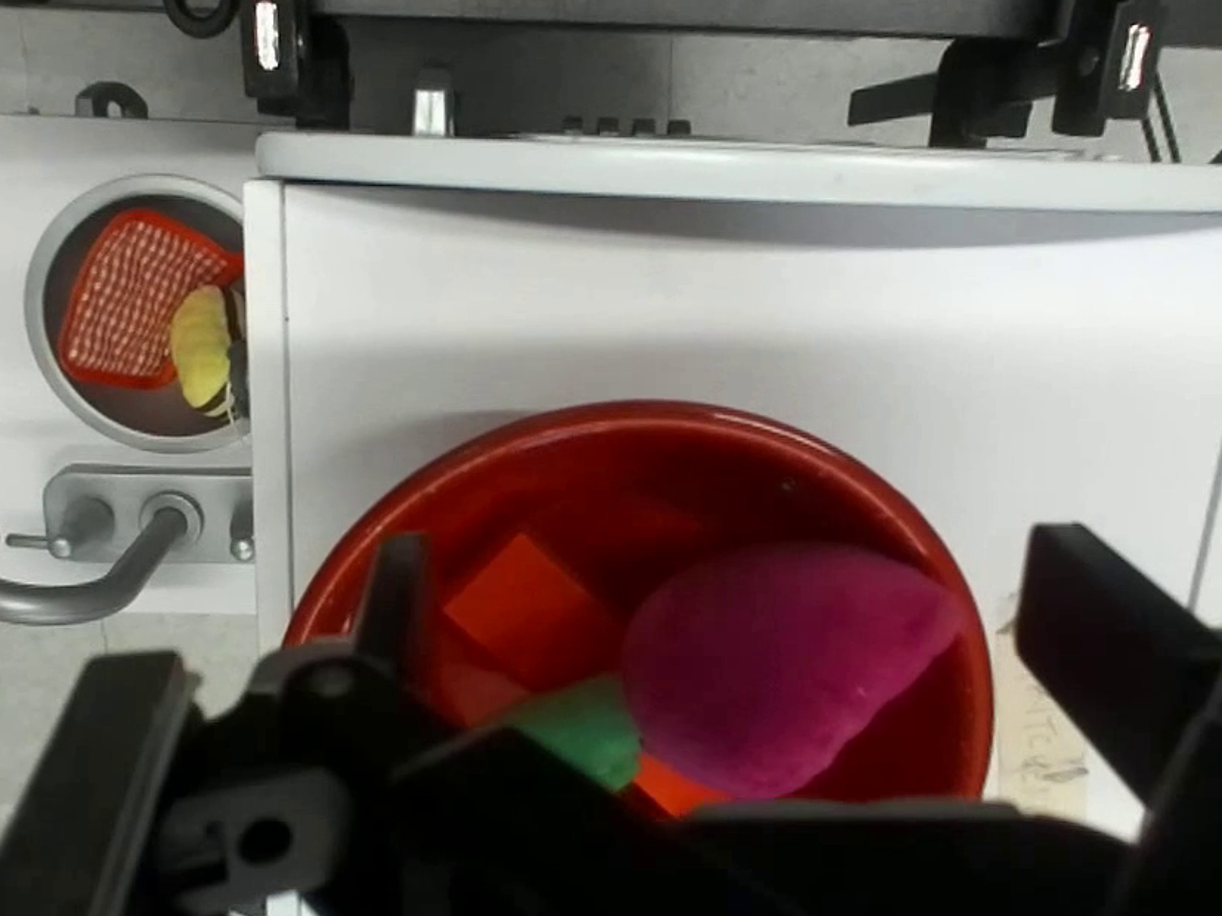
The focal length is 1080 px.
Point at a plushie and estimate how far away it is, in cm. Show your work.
Position in the image: (775, 668)
Edges: (655, 761), (876, 552)
Size in the image = √((876 − 655)² + (761 − 552)²) = 304 px
True size ≈ 6.6 cm
Distance = focal length × true size ÷ size in the image = 1080 × 6.6 ÷ 304 = 23.4 cm
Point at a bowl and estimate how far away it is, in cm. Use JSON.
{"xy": [640, 442], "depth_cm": 23.2}
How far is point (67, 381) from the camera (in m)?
0.647
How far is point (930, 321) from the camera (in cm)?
26.9
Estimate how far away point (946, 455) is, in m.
0.278
